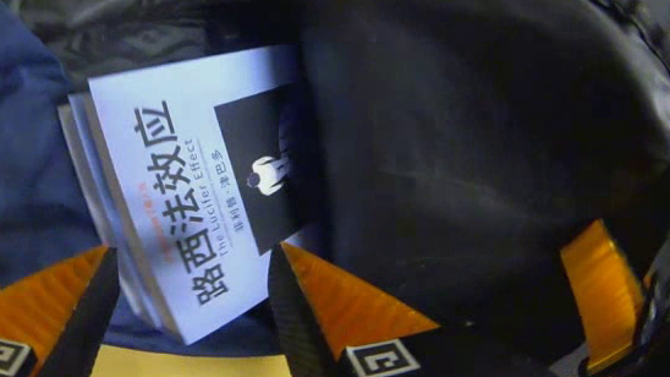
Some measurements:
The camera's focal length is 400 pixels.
Is the spot at pixel (159, 31) farther from the camera than the spot at pixel (7, 179)? Yes or no?
yes
Distance between the spot at pixel (23, 70) and the spot at pixel (16, 153) please
(in cm) Just the number.
5.3
The spot at pixel (358, 304) or the spot at pixel (23, 70), farther from camera?
spot at pixel (23, 70)
how far away is the spot at pixel (4, 279) from the camera in this shot
(in cm) Just the number.
15.8
Give me the range from the camera to the spot at pixel (22, 179). (in cm) Just the number.
15.7
Tell me the distance from the camera to the spot at pixel (16, 153). (in cm) Just the number.
15.2
I want to know how far the spot at pixel (358, 304) is from the spot at pixel (4, 279). (in cm) Just the number.
19.1
